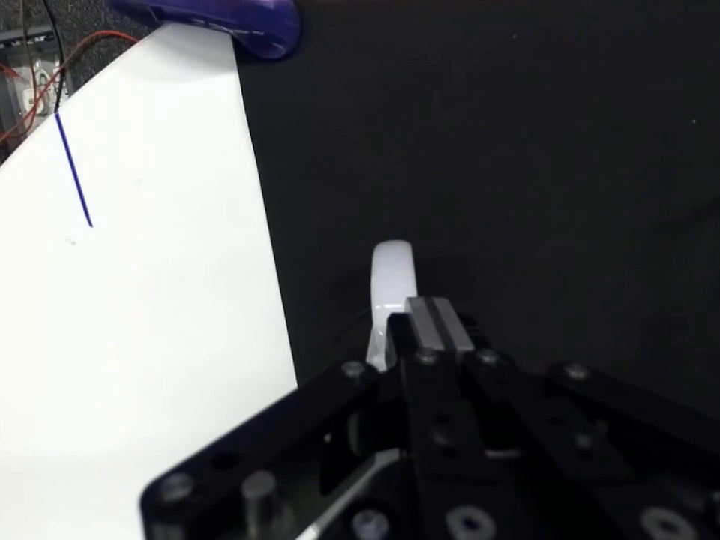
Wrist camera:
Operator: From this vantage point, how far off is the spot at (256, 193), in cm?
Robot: 28.8 cm
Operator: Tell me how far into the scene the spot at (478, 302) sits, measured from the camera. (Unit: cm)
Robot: 29.7 cm
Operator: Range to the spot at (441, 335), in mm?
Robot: 144 mm
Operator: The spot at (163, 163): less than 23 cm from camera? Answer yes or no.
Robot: no
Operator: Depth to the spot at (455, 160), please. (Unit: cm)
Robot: 27.6 cm
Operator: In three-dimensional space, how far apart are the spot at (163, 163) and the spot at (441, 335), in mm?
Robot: 204 mm
